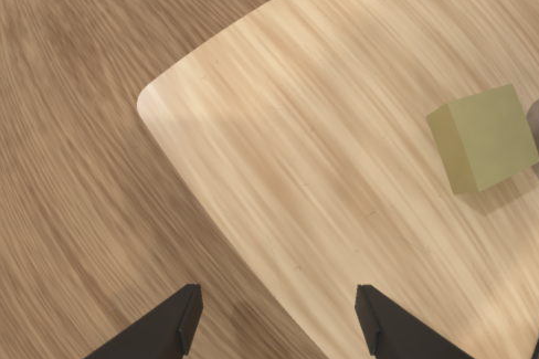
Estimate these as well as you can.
The hand is nearer to either the surface at (x=226, y=180) or the block, and that one is the surface at (x=226, y=180).
